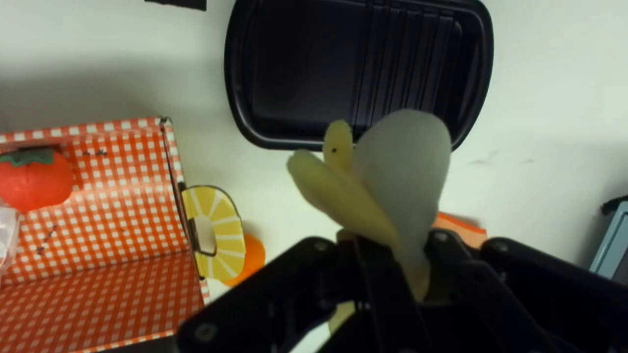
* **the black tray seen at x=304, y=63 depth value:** 342 millimetres
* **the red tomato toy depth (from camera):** 288 millimetres
